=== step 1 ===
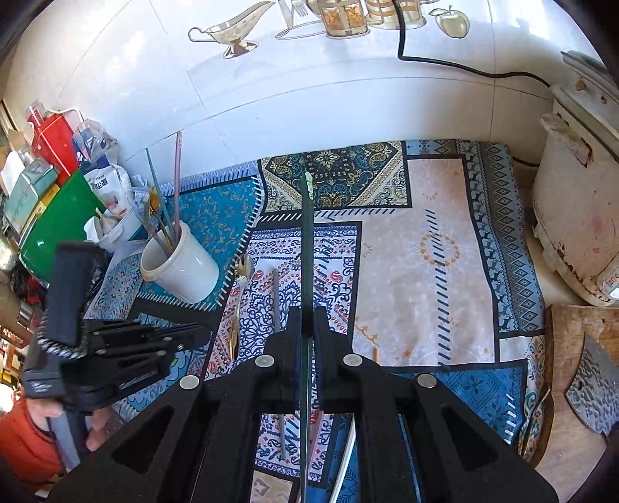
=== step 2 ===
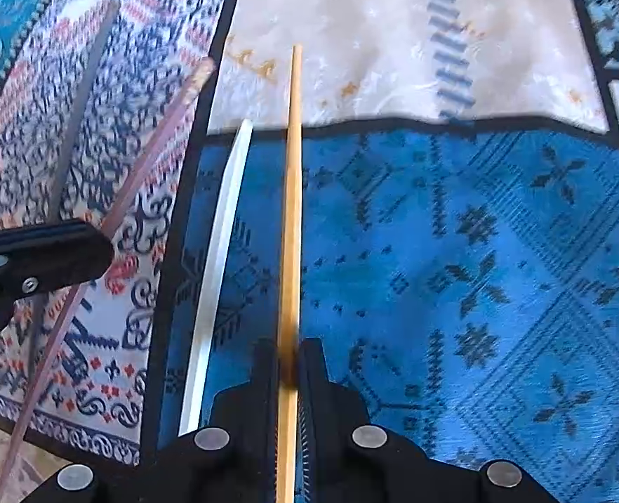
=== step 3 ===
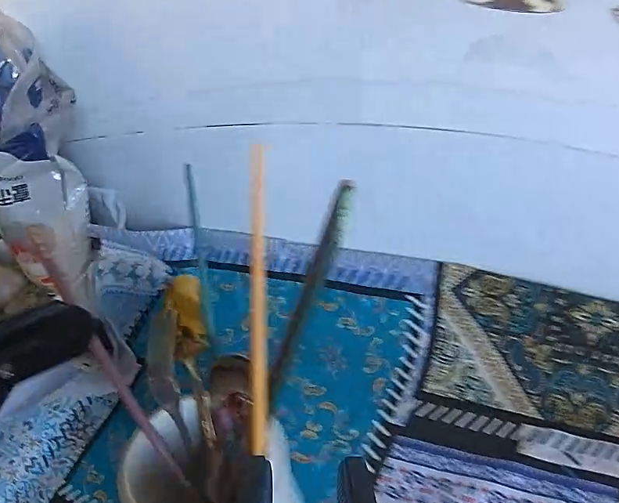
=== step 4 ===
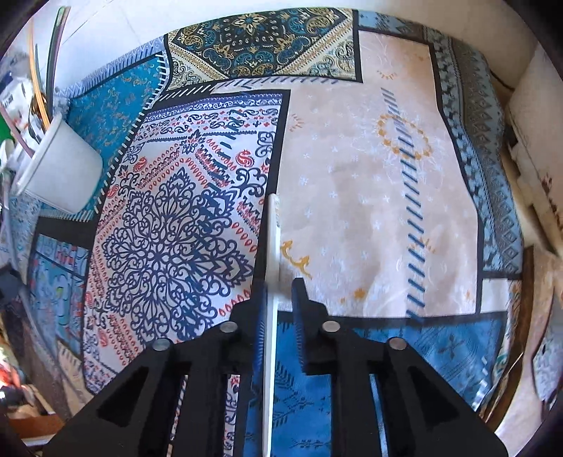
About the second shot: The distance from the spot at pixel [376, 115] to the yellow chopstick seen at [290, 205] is 4.9cm.
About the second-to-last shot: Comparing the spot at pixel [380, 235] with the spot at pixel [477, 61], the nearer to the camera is the spot at pixel [477, 61].
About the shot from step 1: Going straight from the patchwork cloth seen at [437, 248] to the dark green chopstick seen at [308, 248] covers 21.8cm.
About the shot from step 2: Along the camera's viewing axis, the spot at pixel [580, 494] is 10.0cm out.
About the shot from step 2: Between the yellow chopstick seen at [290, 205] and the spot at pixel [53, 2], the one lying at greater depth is the spot at pixel [53, 2].
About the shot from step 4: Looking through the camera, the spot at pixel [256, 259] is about 13.5cm away.
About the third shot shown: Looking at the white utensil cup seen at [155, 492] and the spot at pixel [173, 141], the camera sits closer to the white utensil cup seen at [155, 492].
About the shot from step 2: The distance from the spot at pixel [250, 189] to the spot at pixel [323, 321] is 5.6cm.
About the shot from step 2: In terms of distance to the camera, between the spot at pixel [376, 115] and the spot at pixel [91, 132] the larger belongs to the spot at pixel [91, 132].
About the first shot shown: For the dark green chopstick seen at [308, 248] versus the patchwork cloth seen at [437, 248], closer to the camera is the dark green chopstick.
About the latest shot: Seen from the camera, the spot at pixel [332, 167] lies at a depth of 14.7cm.
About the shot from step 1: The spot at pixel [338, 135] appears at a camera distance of 32.6cm.
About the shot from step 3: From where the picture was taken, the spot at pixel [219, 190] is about 40.3cm away.
